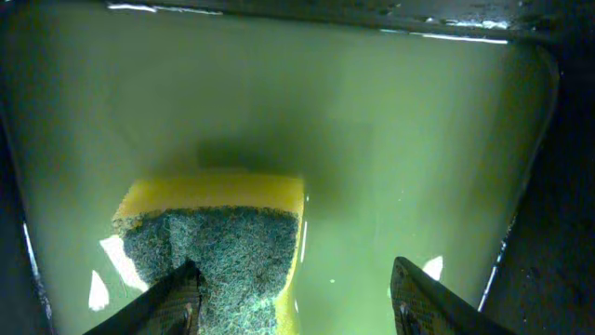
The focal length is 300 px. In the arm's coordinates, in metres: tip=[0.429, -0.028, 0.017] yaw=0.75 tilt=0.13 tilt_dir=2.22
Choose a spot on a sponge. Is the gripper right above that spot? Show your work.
Sponge: pixel (218, 234)
Where the gripper would land: (295, 274)
Gap right in the picture ≈ -0.022 m
Gap up in the picture ≈ 0.018 m
Picture right, in the arm's axes = (cos(yaw), sin(yaw)) = (cos(0.75), sin(0.75)) = (0.732, 0.682)
Picture up, in the arm's axes = (-sin(yaw), cos(yaw)) = (-0.682, 0.732)
Move = gap right × picture right + gap up × picture up = -0.022 × (0.732, 0.682) + 0.018 × (-0.682, 0.732) = (-0.028, -0.002) m
New position = tip + move = (0.429, -0.028) + (-0.028, -0.002) = (0.401, -0.030) m
Length of the move = √((-0.028)² + (-0.002)²) = 0.028 m
Lined up (within 0.02 m)? 0.028 ≥ 0.02, so no
